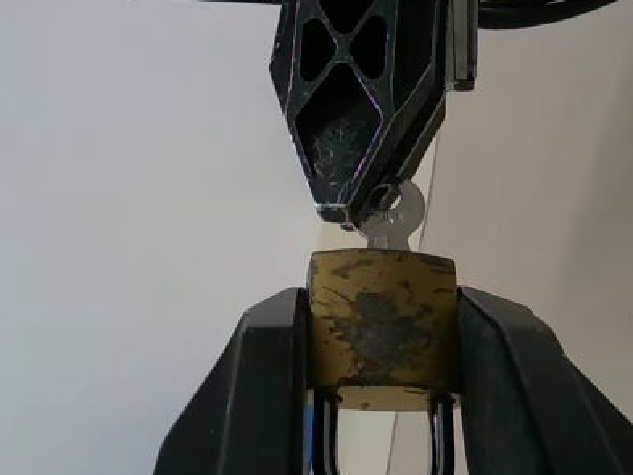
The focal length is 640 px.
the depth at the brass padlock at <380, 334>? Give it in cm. ~8.8 cm
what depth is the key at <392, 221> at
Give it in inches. ~3.9 in
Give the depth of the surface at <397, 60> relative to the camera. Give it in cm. ~9.4 cm
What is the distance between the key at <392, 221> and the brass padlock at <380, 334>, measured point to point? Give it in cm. ~2.1 cm
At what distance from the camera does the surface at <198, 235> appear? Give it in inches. ~24.0 in
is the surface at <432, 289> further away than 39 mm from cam Yes
